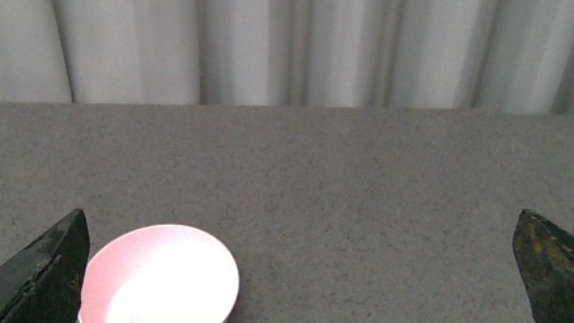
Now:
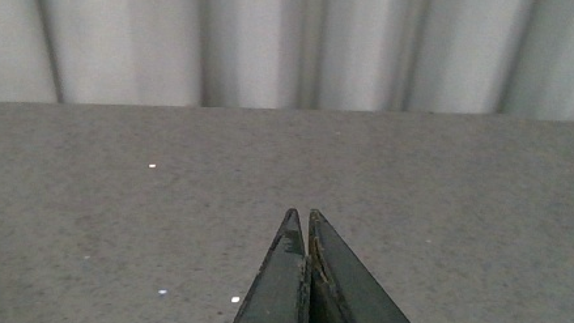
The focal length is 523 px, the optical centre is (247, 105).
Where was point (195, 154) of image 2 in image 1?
[194, 144]
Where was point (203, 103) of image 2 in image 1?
[201, 102]
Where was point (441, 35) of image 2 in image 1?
[413, 38]
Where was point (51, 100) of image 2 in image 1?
[66, 100]
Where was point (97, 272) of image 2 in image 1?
[109, 238]
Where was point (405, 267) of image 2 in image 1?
[376, 233]
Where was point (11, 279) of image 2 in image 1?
hidden
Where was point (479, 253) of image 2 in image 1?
[441, 221]
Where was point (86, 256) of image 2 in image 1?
[100, 226]
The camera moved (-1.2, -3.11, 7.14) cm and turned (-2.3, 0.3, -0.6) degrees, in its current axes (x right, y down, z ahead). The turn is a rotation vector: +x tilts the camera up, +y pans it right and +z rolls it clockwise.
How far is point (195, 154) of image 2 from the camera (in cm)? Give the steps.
Same point in image 1: (194, 144)
Lens distortion: small
Corrected for the turn = (194, 144) rotated by (2.3, -0.3, 0.6) degrees = (191, 122)
Shift in y = 122 - 154 = -32 px
Pixels from centre = 122 - 105 = 17 px
Depth = (focal length · move down - pixels from centre · move ahead) / shift = (523 · (-3.11) - 17 · 7.14) / (-32) = (-1626.53 - 121.38) / (-32) = -1747.91 / (-32) = 54.6 cm
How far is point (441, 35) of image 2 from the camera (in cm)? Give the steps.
Same point in image 1: (413, 38)
Lens distortion: small
Corrected for the turn = (413, 38) rotated by (2.3, -0.3, 0.6) degrees = (412, 18)
Shift in x = 412 - 441 = -29 px
Pixels from centre = 412 - 247 = 165 px
Depth = (focal length · move right - pixels from centre · move ahead) / shift = (523 · (-1.2) - 165 · 7.14) / (-29) = (-627.6 - 1178.1) / (-29) = -1805.7 / (-29) = 62.3 cm
